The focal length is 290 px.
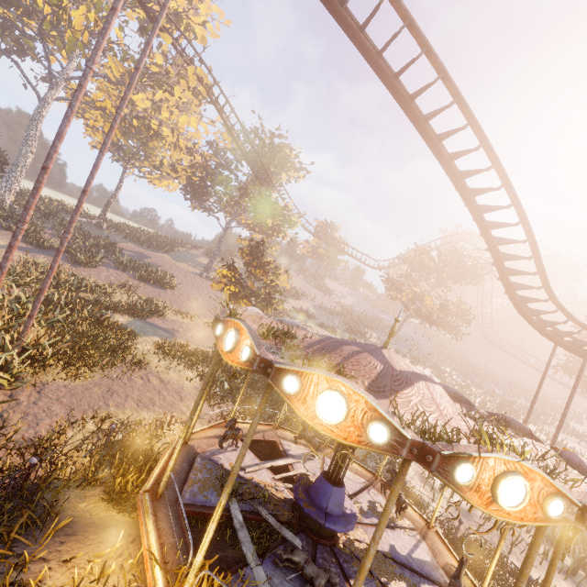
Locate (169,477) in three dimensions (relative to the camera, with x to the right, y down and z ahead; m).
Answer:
(-2.64, 3.91, 6.24)

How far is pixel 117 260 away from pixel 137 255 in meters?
6.88

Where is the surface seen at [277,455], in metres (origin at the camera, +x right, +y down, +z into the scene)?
(-0.55, 5.56, 10.09)

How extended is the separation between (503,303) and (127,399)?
287 feet

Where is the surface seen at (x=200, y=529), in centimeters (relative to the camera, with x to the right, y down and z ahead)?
(-191, 486, 604)

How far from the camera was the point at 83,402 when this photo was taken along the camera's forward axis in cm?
855

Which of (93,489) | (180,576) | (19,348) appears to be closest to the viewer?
(180,576)

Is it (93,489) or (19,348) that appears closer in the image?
(93,489)

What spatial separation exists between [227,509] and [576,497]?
5871mm

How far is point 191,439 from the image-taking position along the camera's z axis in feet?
25.7

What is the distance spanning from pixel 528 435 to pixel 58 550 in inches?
373

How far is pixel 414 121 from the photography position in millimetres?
10609

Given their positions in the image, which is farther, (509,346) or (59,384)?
(509,346)

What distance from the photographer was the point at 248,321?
25.5 feet

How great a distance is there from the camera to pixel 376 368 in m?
5.63

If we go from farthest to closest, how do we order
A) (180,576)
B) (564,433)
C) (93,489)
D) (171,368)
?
(564,433) > (171,368) > (93,489) > (180,576)

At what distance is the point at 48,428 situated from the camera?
7359 mm

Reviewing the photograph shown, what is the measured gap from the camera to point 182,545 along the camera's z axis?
196 inches

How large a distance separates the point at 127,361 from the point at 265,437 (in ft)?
19.5

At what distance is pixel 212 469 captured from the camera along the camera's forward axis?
711cm

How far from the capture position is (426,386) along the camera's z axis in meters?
5.63

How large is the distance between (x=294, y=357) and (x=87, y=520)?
4.90 m

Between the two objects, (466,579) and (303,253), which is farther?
(303,253)
